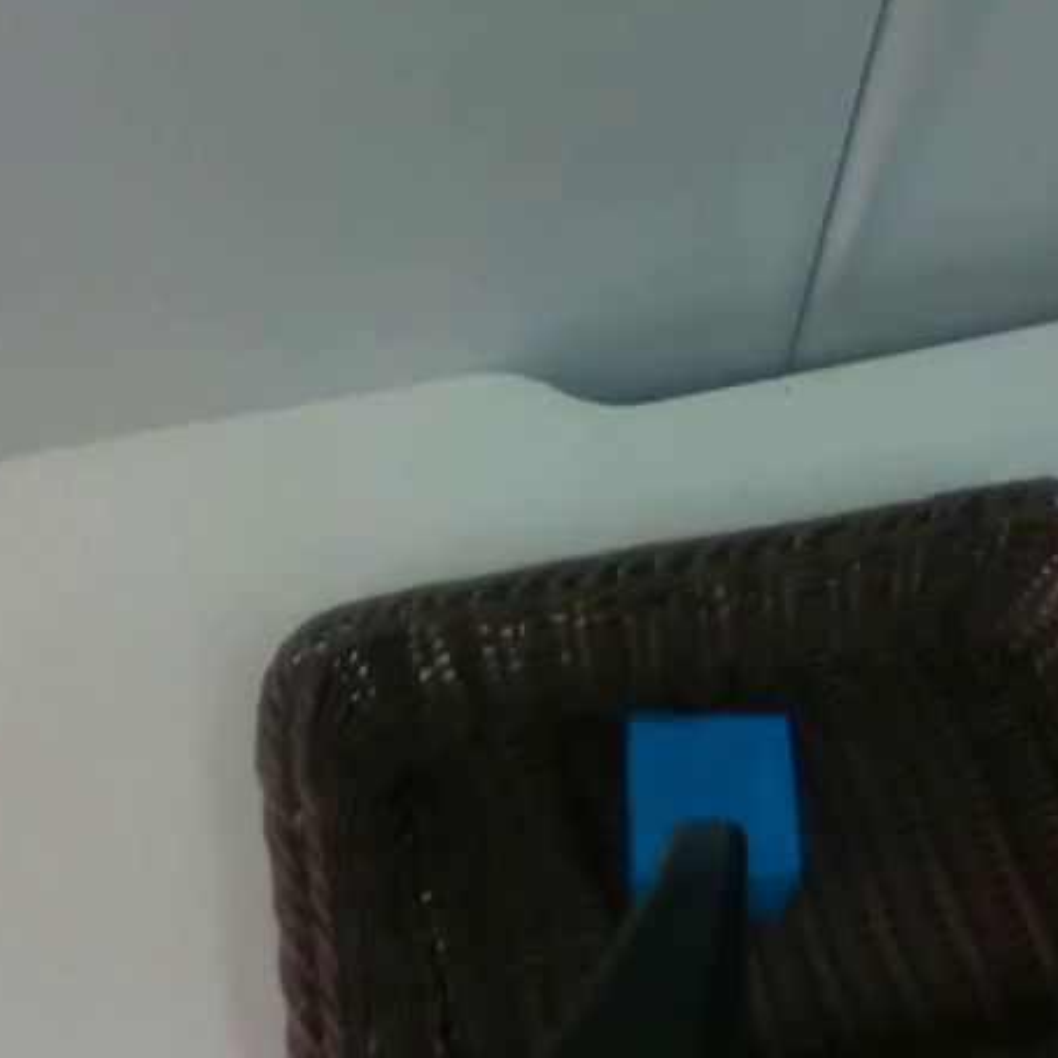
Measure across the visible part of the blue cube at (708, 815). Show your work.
Real size ≈ 5.0 cm
Endpoints: (628, 815), (798, 815)
Size in the image = 798 − 628 = 170 px
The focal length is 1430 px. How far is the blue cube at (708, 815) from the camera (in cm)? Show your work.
Depth = focal length × real size / size in the image = 1430 × 5.0 / 170 = 42.1 cm
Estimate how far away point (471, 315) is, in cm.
52.9
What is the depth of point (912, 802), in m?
0.483
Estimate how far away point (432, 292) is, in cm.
50.8
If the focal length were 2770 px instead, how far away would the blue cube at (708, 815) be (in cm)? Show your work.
Depth = focal length × real size / size in the image = 2770 × 5.0 / 170 = 81.5 cm
